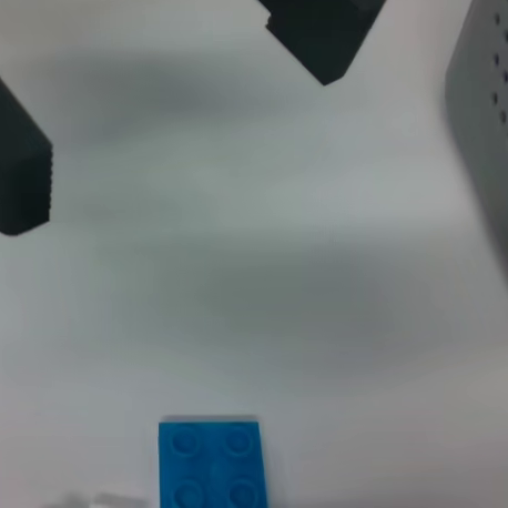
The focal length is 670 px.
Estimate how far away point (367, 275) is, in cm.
25.1
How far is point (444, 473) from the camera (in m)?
0.207
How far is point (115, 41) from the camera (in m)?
0.338
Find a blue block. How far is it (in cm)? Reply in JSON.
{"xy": [210, 460], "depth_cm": 19.9}
